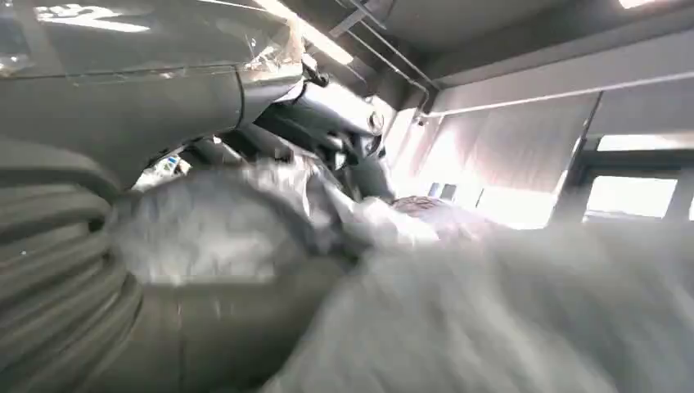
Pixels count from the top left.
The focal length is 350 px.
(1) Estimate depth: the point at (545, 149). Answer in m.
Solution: Maybe 2.438 m.
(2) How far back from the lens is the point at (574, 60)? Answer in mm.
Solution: About 2396 mm.
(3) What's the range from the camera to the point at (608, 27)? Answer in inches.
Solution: Around 83.5 in.
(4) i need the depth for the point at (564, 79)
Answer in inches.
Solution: That's 94.5 in.
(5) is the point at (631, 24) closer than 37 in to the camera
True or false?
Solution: False
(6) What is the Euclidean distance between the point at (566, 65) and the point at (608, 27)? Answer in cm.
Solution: Best guess: 33.4 cm.
